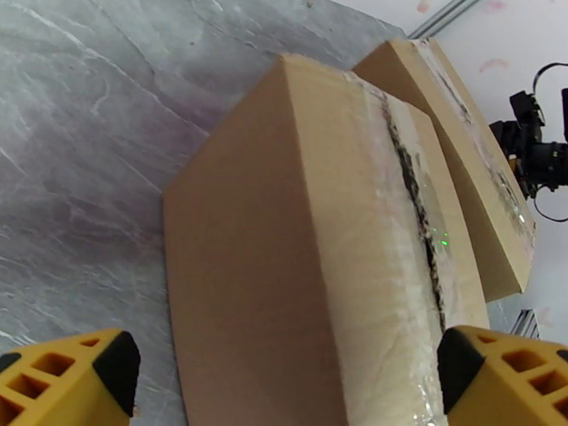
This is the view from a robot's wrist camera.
How much left-right adjustment before the fingers are lined up with the box at <412, 69>? The left-right offset of the box at <412, 69> with respect to the end effector is 9cm right.
Forward distance along the tool axis, fingertips to the box at <412, 69>? The box at <412, 69> lies ahead of the gripper tips, along the gripper axis, by 20cm.
